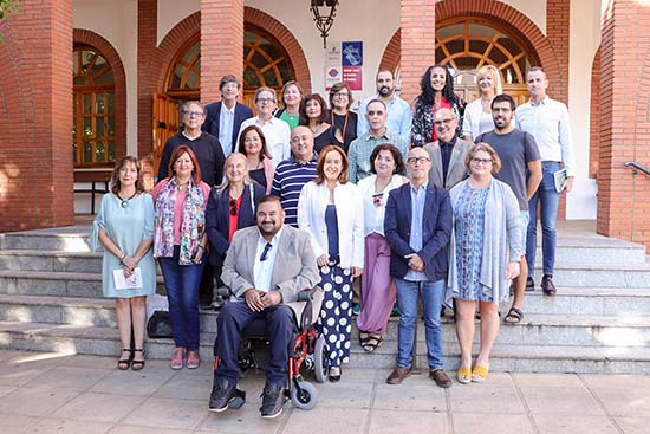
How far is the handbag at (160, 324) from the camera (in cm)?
517.6
